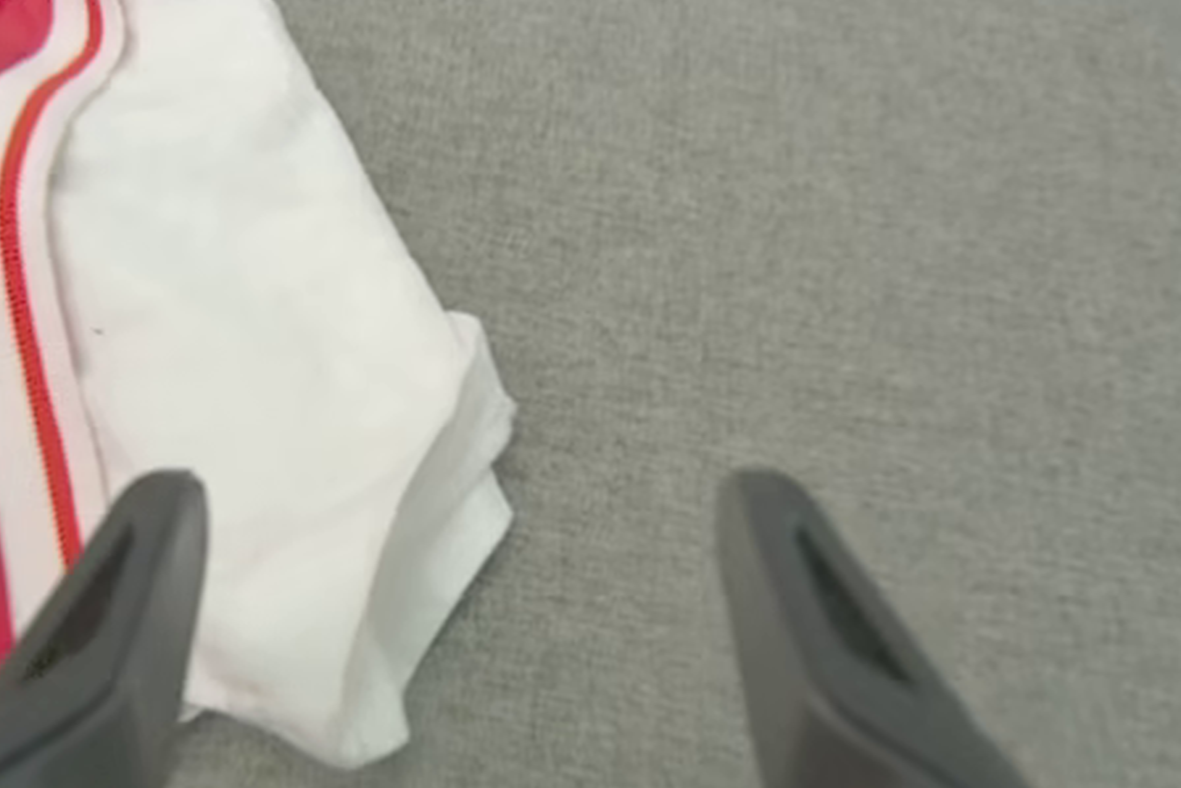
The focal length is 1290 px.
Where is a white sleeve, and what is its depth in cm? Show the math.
Position in the image: (278, 372)
Endpoints: (90, 422), (429, 290)
Apparent size = √((429 − 90)² + (422 − 290)²) = 364 px
True size ≈ 5.5 cm
Distance from the camera = focal length × true size ÷ apparent size = 1290 × 5.5 ÷ 364 = 19.5 cm
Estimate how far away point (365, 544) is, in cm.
17.2
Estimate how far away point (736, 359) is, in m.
0.225
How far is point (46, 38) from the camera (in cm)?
22.3
